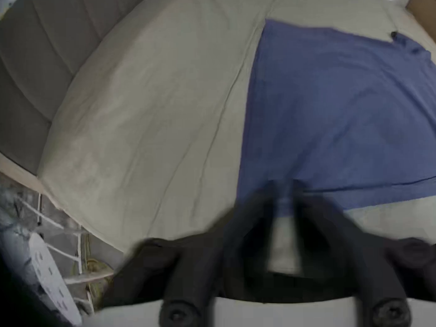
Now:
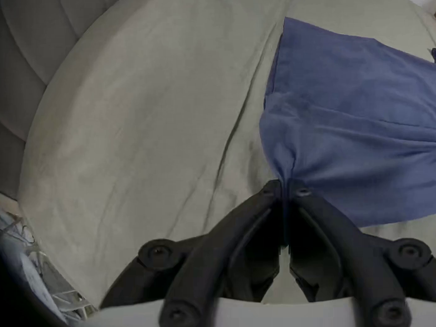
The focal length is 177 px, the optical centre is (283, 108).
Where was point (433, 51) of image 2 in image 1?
[392, 33]
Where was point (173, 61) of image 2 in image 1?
[191, 49]
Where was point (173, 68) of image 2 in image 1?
[191, 53]
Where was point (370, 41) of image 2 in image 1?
[331, 29]
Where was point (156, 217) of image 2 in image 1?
[181, 139]
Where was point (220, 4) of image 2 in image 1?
[219, 11]
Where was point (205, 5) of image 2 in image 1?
[207, 12]
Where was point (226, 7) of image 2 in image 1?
[224, 13]
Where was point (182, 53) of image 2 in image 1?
[196, 44]
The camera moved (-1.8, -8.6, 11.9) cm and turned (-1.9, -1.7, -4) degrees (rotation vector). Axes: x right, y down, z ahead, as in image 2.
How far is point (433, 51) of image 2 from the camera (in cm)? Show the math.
Match in image 1: (392, 33)
Lens distortion: too large to triangulate
Depth by eye ~ 39.6 cm
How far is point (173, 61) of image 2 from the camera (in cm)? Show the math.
Match in image 1: (191, 49)
Lens distortion: too large to triangulate
Depth by eye ~ 23.7 cm
